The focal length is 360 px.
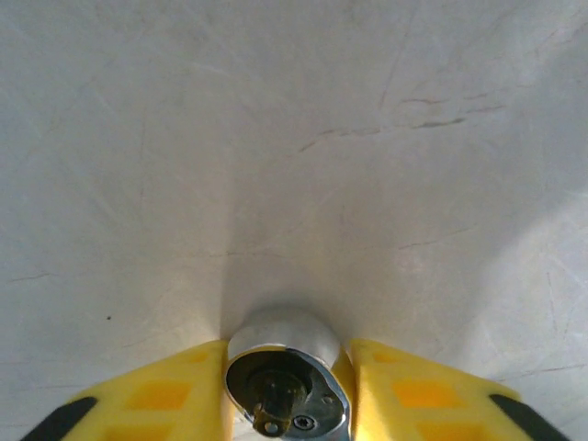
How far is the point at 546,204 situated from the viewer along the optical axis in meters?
0.08

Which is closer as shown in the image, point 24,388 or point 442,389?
point 442,389

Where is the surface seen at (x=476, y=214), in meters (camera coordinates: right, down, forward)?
(0.040, -0.002, 0.077)

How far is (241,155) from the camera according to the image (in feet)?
0.22

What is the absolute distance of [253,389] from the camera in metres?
0.08

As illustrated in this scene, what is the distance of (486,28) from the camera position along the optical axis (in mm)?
60

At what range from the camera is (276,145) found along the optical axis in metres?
0.07

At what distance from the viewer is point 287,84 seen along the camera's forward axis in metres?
0.06

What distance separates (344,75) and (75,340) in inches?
3.29

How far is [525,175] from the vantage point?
2.92 inches

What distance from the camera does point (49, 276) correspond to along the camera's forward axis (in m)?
0.08

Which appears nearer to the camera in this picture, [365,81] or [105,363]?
[365,81]

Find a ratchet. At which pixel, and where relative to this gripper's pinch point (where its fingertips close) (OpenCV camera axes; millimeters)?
(288, 376), offset (-1, -2, -16)

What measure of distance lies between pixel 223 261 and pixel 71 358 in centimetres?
4.7

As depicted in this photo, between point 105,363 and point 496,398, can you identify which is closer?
point 496,398

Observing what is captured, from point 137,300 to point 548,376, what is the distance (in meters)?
0.12

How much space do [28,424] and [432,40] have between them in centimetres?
13.3

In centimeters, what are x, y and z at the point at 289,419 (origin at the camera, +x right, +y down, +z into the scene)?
(0.0, 4.1, 7.5)
